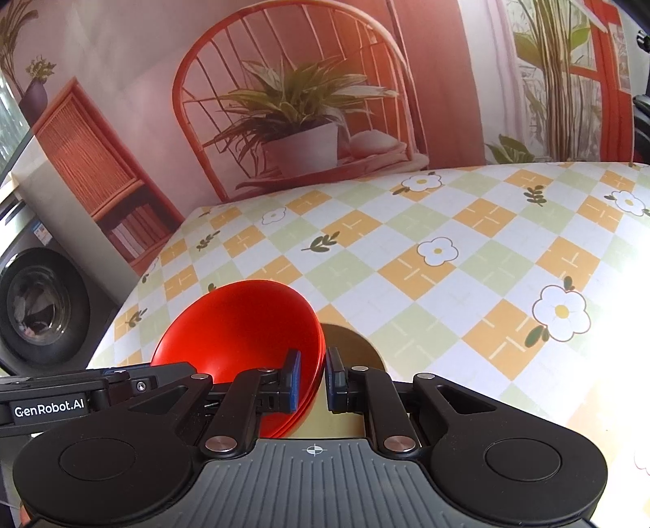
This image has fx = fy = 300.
[request] Given the point at (259, 222) and the point at (493, 209), return the one closer to the camera. Tell me briefly.
[reply] The point at (493, 209) is in front.
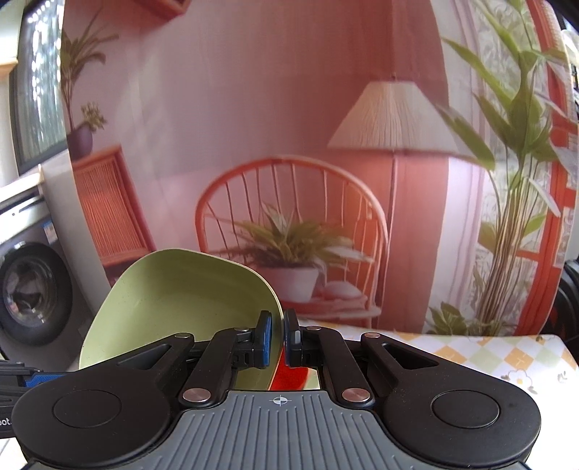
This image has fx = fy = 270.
[request] Given the point at (315, 229) and the point at (397, 64), return the one closer to the camera. Tell me briefly.
[reply] The point at (397, 64) is in front.
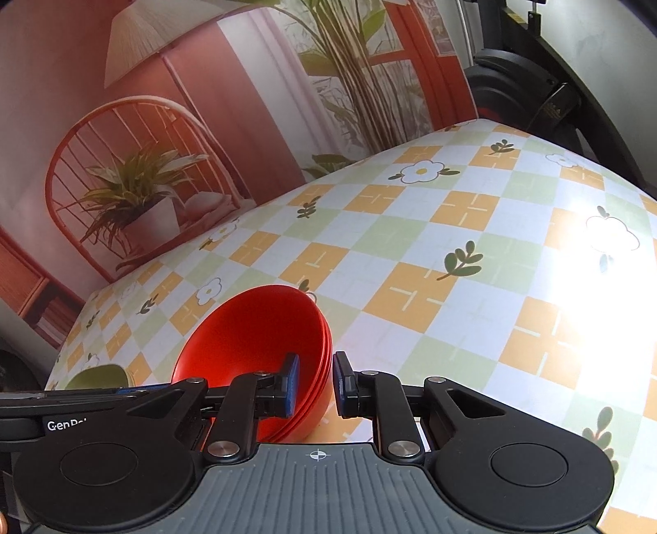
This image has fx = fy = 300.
[request] Given the point at (344, 375) and the point at (249, 222), return the one closer to the camera. Tell me briefly.
[reply] The point at (344, 375) is in front.
